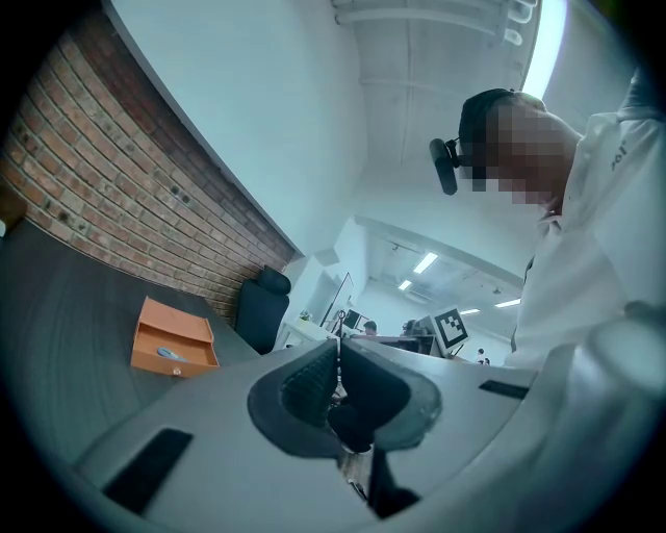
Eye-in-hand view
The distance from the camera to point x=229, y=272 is 3.1 ft.
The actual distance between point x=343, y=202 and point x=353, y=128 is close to 2.6 ft.
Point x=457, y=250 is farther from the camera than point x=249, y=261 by 1.1 ft.
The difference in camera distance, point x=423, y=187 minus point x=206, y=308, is 3.2 ft.
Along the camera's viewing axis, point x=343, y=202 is 5.7 ft out.
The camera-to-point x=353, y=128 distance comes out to 4.3 ft.
